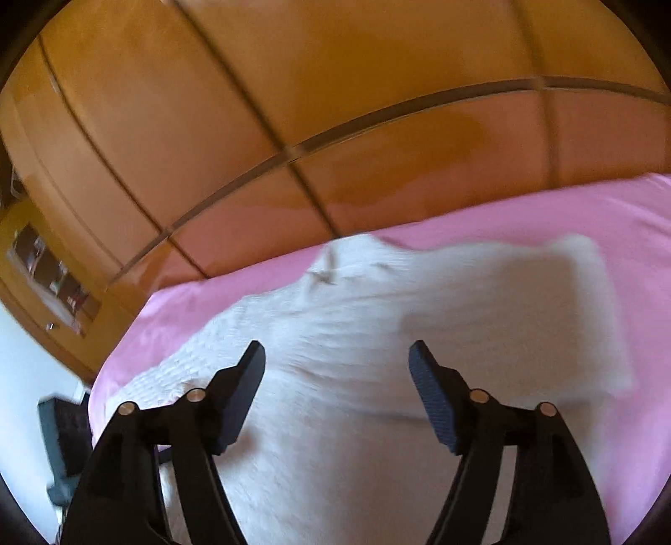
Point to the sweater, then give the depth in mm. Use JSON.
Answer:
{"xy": [356, 318], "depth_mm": 246}

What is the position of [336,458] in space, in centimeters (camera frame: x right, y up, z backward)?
(0.1, -13.6, -16.4)

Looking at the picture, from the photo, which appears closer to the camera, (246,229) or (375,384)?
(375,384)

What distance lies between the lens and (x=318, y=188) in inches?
15.17

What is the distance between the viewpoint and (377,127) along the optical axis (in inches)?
11.72

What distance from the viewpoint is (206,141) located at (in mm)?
335

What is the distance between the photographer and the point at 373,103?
0.894 ft

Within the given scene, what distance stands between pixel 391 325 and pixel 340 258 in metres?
0.124

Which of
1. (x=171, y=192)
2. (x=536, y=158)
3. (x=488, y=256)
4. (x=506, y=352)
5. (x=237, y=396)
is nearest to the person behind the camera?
(x=237, y=396)

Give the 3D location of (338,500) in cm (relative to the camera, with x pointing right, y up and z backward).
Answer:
(0.3, -16.2, -13.8)

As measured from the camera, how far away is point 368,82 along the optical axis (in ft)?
0.823

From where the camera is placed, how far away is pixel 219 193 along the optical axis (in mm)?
413

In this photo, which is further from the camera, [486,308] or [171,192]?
[171,192]

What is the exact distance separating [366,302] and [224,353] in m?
0.197

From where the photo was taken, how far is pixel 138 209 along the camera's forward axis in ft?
1.496

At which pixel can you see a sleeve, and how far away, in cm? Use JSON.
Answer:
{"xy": [524, 302], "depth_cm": 17.0}

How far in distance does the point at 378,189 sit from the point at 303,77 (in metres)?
0.200

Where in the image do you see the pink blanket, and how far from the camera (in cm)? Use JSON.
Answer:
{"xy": [544, 209], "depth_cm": 21.6}

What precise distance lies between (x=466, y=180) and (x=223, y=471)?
18.82 inches

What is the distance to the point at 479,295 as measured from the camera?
0.649ft

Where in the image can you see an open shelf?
(51, 284)
